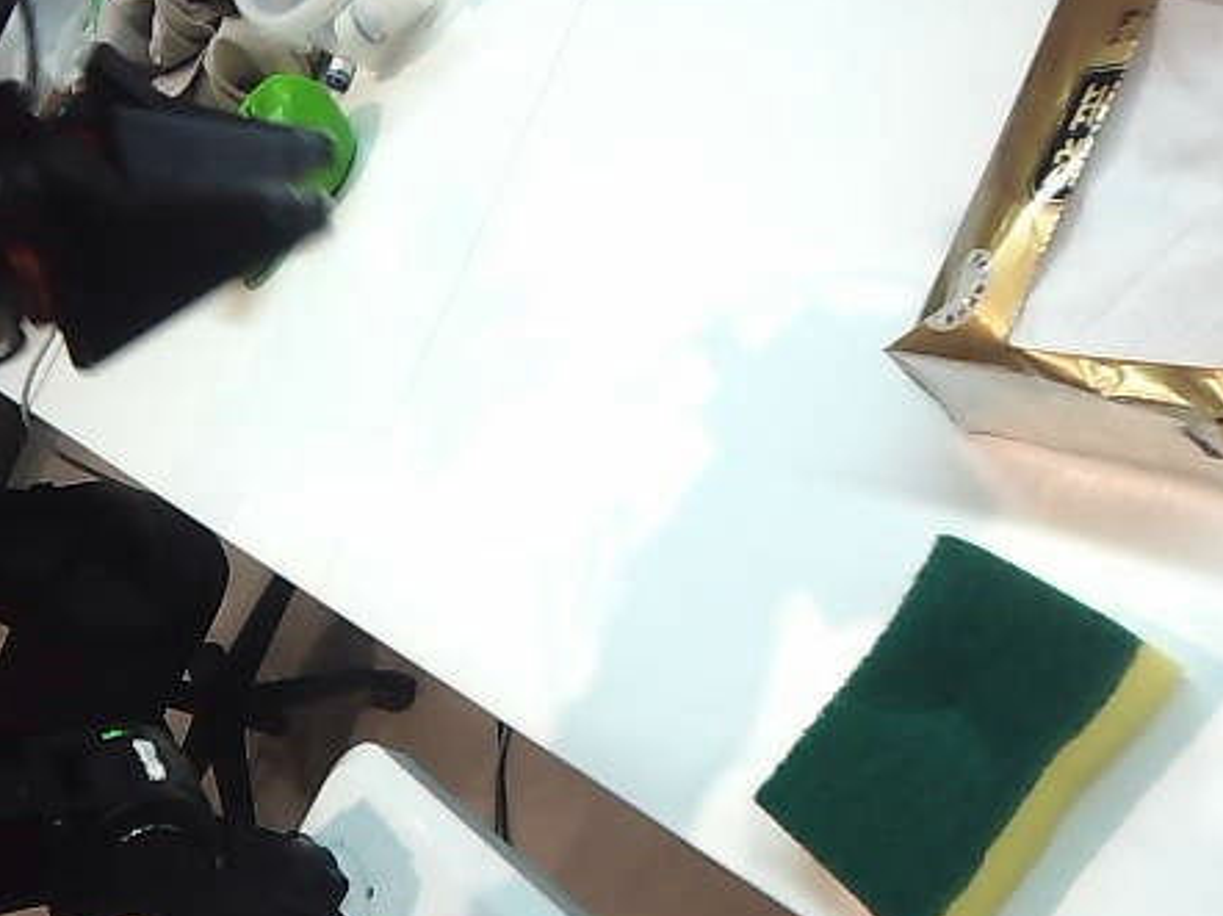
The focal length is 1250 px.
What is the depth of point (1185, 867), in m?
0.325
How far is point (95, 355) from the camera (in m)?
0.380
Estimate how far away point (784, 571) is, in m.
0.457
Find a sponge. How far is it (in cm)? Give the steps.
Location: (1000, 693)
Opposite edges: (855, 894), (1068, 598)
Size in pixels = sqrt((1068 - 855)^2 + (894 - 598)^2) = 365 px
Real size ≈ 10.1 cm
Depth = focal length * real size / size in pixels = 1250 * 10.1 / 365 = 34.6 cm
